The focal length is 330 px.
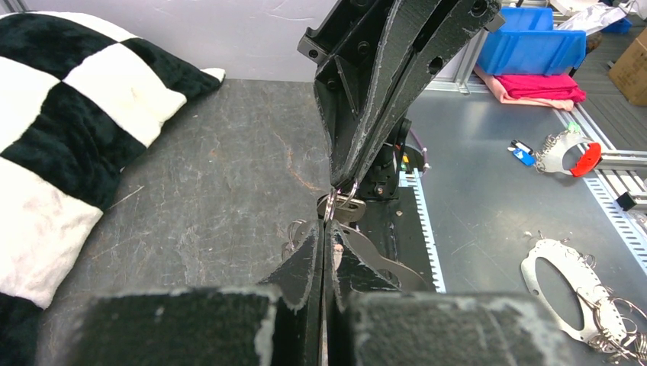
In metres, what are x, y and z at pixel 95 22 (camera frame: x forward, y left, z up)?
(0.604, 0.431, 0.300)

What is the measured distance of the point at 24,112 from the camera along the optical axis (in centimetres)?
44.0

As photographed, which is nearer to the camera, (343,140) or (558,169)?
(343,140)

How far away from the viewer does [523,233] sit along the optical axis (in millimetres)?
559

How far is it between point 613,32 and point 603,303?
333.3cm

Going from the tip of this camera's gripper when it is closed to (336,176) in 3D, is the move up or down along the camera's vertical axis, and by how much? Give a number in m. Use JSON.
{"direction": "up", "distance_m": 0.022}

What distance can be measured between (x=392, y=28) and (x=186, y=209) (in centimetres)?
49.0

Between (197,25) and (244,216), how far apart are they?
486 mm

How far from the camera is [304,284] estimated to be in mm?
79

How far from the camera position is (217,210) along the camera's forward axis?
555mm

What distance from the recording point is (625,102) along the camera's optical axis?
208.3 centimetres

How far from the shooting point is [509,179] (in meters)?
0.639

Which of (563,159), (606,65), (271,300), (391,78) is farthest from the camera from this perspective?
(606,65)

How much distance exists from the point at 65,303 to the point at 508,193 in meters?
0.731

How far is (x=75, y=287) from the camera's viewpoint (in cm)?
45.6

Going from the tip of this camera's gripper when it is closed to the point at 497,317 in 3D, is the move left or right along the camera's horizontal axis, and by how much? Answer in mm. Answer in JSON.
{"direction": "right", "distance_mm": 18}

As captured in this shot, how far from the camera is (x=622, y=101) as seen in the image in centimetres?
210.0

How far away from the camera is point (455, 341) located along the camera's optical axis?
0.100ft

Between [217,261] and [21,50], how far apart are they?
41.9 cm

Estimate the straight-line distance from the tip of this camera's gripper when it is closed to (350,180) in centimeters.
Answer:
3.1

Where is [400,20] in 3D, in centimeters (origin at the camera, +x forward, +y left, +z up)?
(15.7, -3.4, 7.9)

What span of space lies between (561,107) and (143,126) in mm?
922

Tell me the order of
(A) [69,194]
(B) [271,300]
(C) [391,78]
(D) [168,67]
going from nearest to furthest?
(B) [271,300] < (C) [391,78] < (A) [69,194] < (D) [168,67]

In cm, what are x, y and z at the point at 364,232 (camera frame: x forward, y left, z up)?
(54.2, -5.8, -8.0)

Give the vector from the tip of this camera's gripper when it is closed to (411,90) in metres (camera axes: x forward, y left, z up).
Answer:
(0.021, -0.045, 0.067)

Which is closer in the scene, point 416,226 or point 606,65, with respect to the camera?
point 416,226

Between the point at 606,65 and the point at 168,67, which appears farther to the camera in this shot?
the point at 606,65
